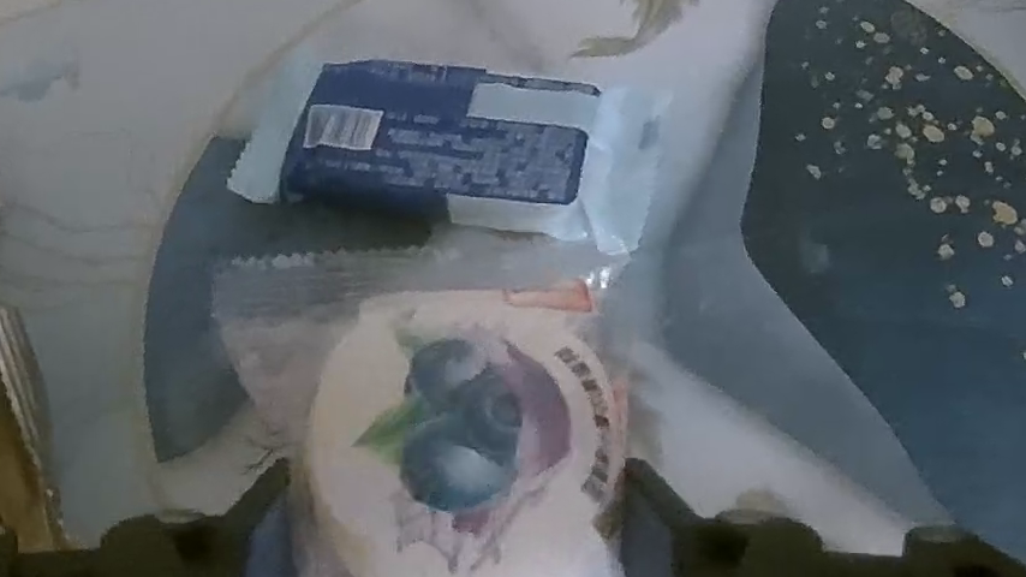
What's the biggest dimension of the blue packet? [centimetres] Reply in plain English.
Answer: Approximately 10.1 centimeters.
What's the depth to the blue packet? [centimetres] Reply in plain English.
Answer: It's 20.9 centimeters away.
